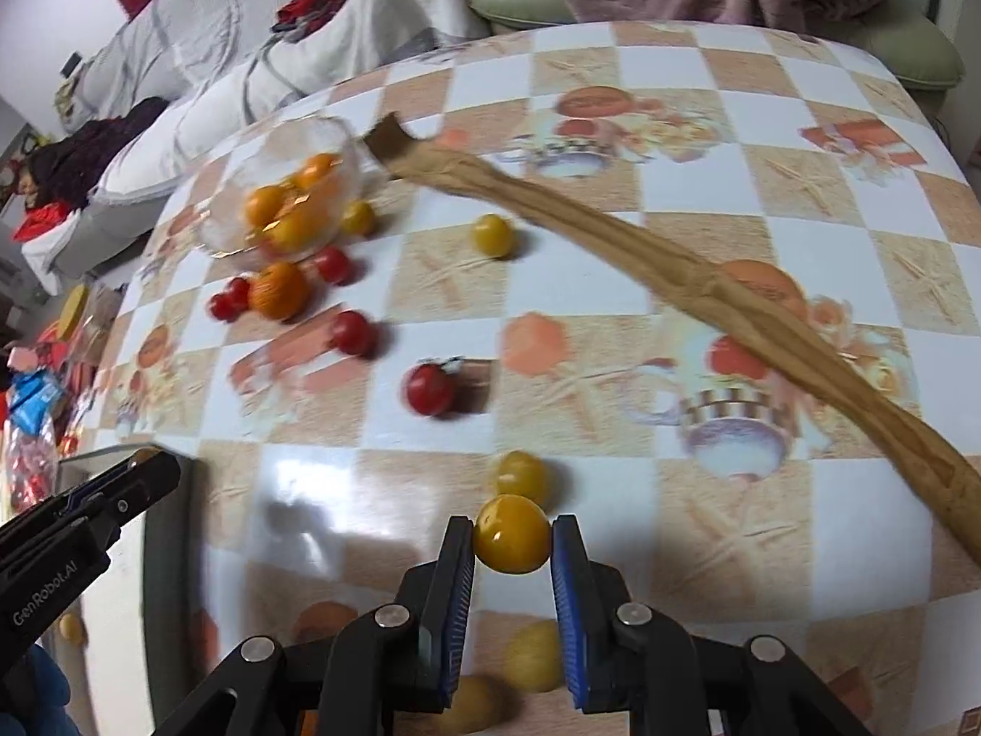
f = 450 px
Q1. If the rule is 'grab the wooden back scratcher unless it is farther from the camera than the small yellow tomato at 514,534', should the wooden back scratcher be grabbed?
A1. No.

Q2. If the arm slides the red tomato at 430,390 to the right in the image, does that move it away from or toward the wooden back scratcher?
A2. Toward.

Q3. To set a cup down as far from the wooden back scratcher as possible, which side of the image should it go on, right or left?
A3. Left.

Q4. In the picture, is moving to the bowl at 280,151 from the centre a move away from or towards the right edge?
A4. Away from.

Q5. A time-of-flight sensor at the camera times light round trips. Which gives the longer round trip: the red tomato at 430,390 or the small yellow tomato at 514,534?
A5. The red tomato.

